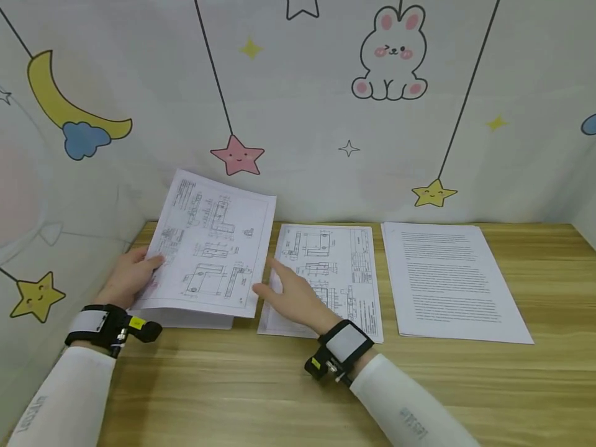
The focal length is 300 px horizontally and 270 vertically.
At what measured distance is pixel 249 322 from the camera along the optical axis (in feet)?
1.769

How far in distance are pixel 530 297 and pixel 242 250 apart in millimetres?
541

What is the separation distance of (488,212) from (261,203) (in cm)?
50.0

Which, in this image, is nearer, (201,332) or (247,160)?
(201,332)

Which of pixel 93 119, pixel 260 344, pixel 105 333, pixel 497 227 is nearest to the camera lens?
pixel 105 333

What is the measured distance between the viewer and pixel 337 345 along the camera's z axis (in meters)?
0.388

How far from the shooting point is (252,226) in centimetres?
62.4

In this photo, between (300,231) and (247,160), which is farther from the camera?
(300,231)

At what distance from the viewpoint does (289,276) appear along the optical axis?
487 millimetres

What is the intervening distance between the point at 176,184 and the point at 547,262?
75.8 centimetres

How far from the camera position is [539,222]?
702mm

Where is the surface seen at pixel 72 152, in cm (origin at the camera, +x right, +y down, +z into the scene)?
(-41.2, -14.3, 56.0)

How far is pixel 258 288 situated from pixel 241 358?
0.129 metres

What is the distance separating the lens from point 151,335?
0.454 meters

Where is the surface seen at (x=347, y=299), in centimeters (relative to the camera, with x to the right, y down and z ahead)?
(9.3, 15.7, 56.6)

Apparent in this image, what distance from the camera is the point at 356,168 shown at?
62.3cm

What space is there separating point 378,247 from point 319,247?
12.7 cm

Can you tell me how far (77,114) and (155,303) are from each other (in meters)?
0.417

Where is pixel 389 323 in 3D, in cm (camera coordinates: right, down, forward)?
(15.8, 19.2, 52.5)

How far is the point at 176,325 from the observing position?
53.6 centimetres

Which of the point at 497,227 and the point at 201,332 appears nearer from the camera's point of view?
the point at 201,332

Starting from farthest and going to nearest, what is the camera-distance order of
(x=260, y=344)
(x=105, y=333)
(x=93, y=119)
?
(x=93, y=119), (x=260, y=344), (x=105, y=333)

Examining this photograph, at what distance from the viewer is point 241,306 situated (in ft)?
1.630
